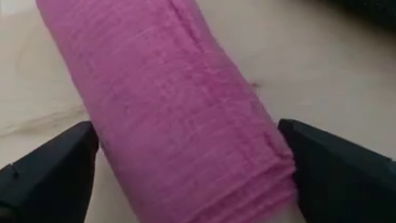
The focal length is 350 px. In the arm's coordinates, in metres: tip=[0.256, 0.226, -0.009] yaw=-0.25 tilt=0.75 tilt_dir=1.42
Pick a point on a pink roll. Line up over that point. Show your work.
Pink roll: at (155, 77)
Spot straight below the gripper: (190, 130)
Error right in the picture ≈ -0.008 m
Error up in the picture ≈ 0.008 m
Picture right, in the arm's axes = (cos(yaw), sin(yaw)) = (cos(-0.25), sin(-0.25)) = (0.969, -0.247)
Picture up, in the arm's axes = (-sin(yaw), cos(yaw)) = (0.247, 0.969)
Move = error right × picture right + error up × picture up = -0.008 × (0.969, -0.247) + 0.008 × (0.247, 0.969) = (-0.006, 0.010) m
Goal = tip + move = (0.256, 0.226) + (-0.006, 0.010) = (0.250, 0.236) m
Length of the move = √((-0.006)² + 0.010²) = 0.012 m
Lined up before moving (within 0.02 m)? 0.012 < 0.02, so yes
